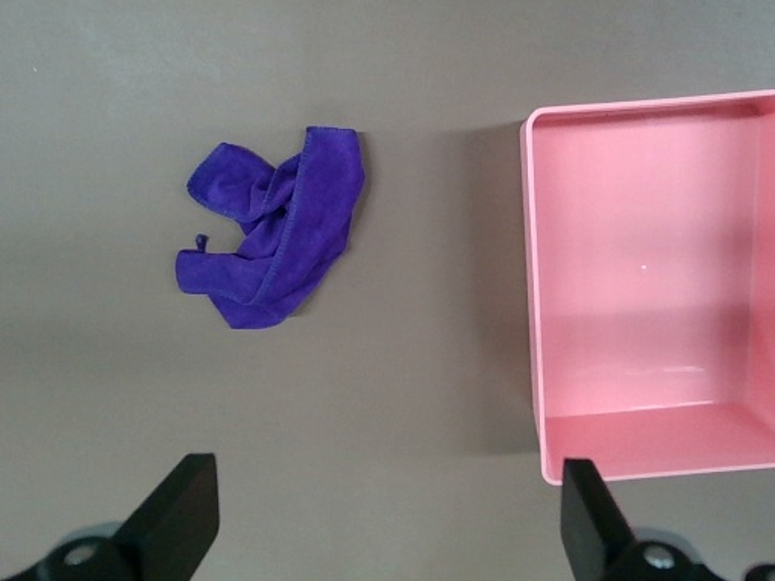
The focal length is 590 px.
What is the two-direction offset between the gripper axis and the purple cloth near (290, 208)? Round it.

11 centimeters to the left, 6 centimeters up.

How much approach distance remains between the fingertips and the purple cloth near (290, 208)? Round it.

36 centimeters.

